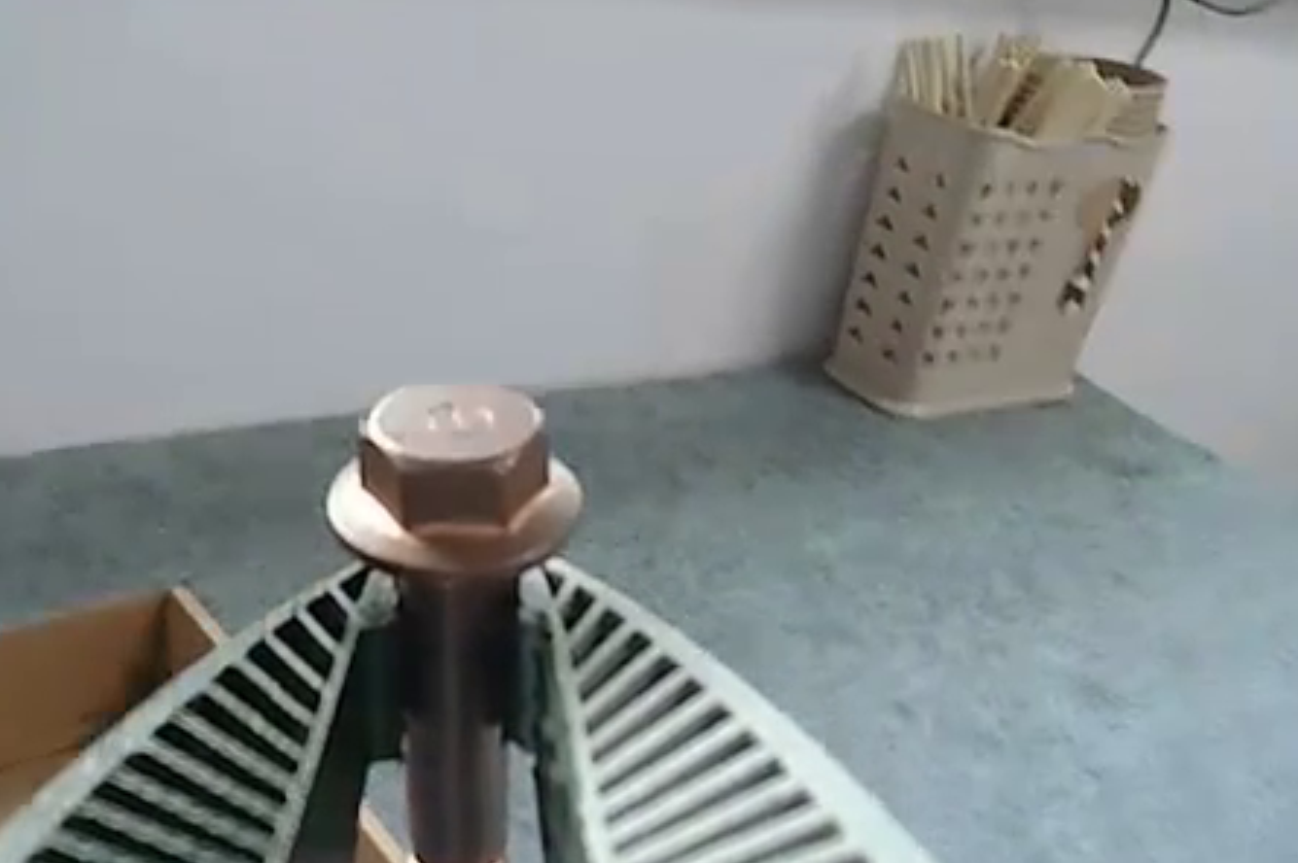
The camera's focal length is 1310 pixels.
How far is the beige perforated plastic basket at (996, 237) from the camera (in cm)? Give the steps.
Physical size ≈ 14.9 cm
Edges: (956, 412), (1023, 138)
Size in the image = √((1023 - 956)² + (412 - 138)²) = 282 px
Distance from the camera = focal length · physical size / size in the image = 1310 · 14.9 / 282 = 69.2 cm
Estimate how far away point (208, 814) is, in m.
0.095
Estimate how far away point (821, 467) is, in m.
0.617
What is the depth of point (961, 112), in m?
0.661
